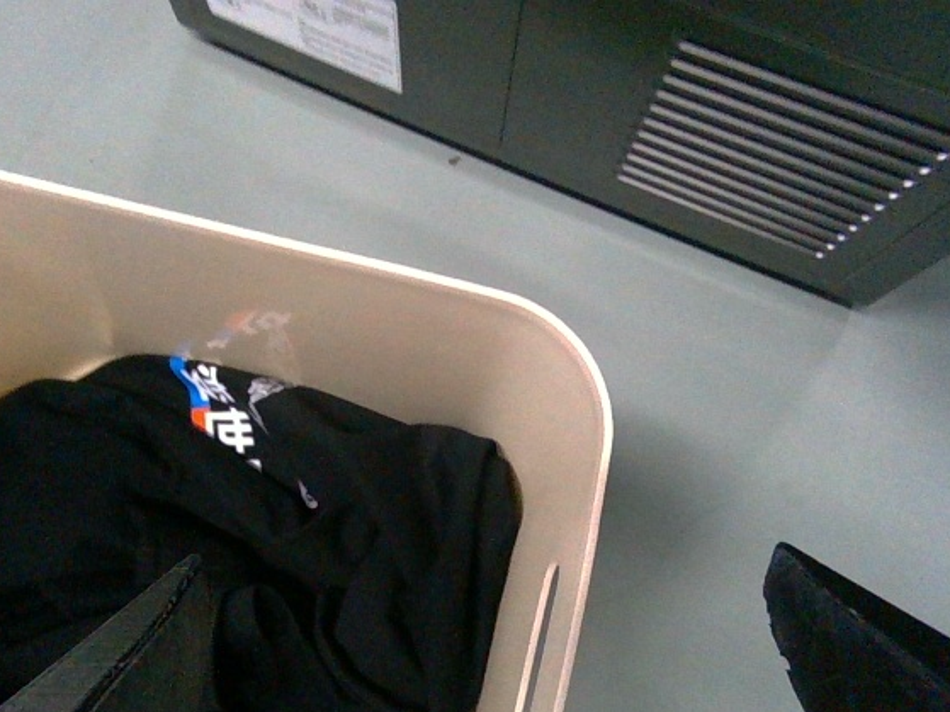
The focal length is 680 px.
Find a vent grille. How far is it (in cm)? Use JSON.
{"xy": [786, 160], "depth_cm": 39.1}
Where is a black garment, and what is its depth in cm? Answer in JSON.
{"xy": [352, 531], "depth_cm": 36.8}
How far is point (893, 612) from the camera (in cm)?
8.3
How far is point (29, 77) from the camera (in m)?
0.566
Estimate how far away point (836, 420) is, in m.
0.469
